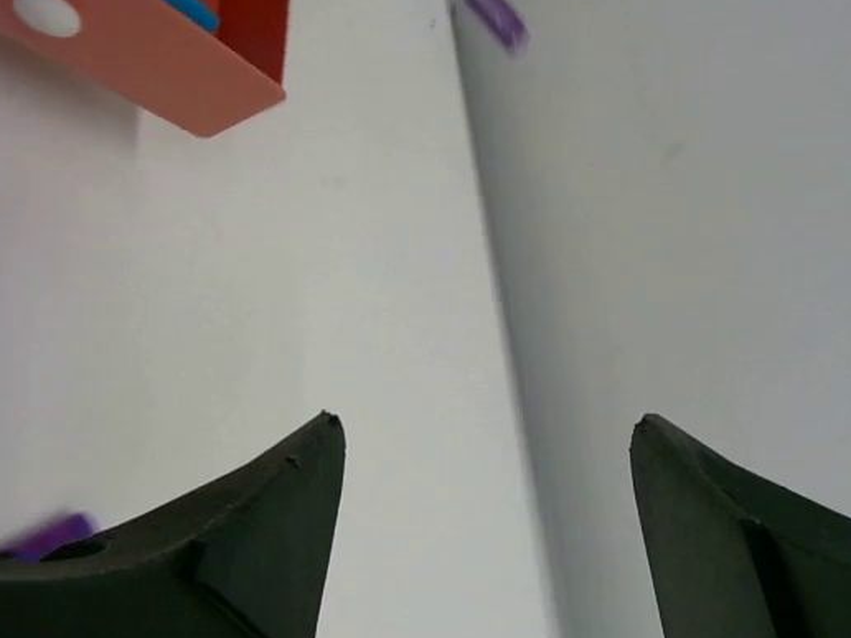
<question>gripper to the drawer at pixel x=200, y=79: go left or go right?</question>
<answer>left</answer>
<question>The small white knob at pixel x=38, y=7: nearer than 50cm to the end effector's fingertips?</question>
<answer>yes</answer>
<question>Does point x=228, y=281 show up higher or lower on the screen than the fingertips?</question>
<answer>higher</answer>
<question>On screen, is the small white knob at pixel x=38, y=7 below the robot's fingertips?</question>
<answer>no</answer>
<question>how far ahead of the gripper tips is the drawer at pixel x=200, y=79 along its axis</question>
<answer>around 7.9in</answer>
